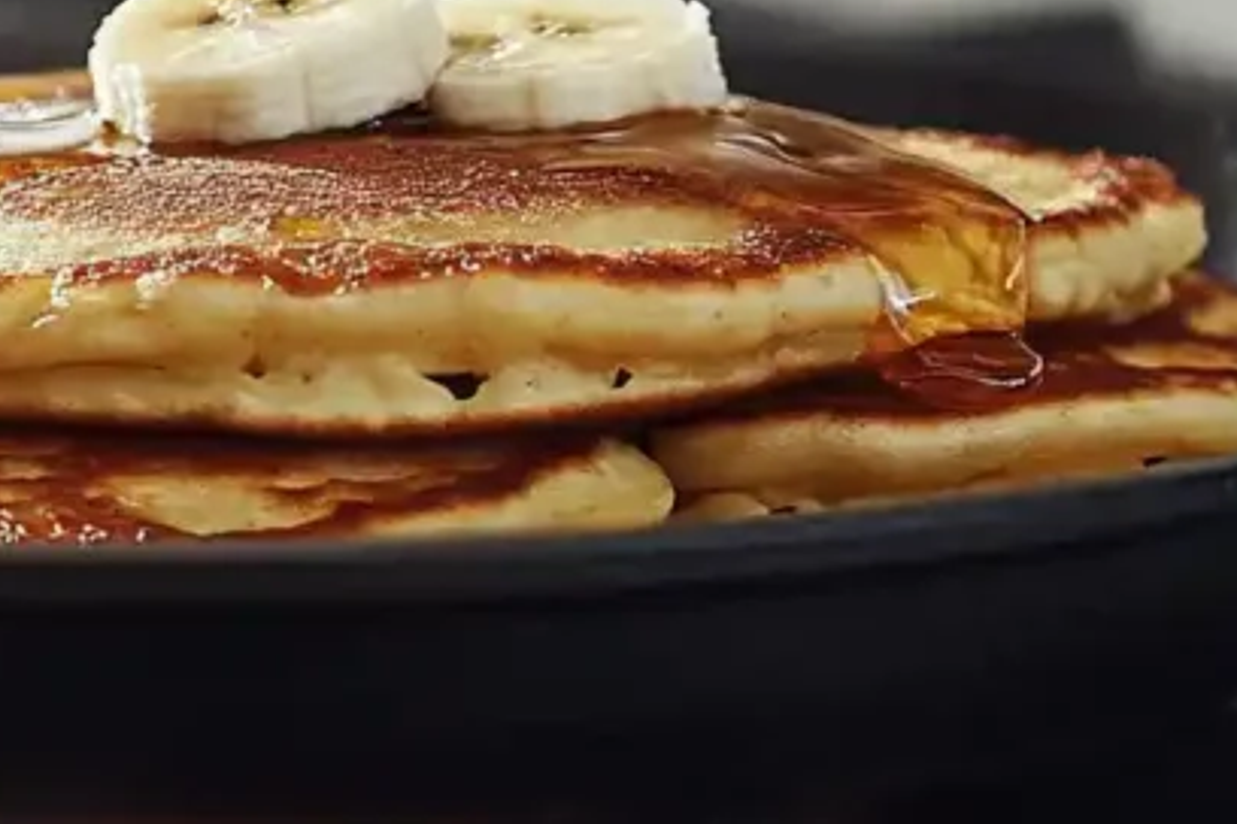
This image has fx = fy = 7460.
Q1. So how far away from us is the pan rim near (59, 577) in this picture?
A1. 589 millimeters.

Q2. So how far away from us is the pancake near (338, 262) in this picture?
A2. 651 millimeters.

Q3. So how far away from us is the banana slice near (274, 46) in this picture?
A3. 703 millimeters.

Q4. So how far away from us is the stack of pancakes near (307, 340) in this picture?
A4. 648 millimeters.

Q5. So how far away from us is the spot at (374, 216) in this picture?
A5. 664 millimeters.

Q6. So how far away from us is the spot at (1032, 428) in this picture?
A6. 668 millimeters.

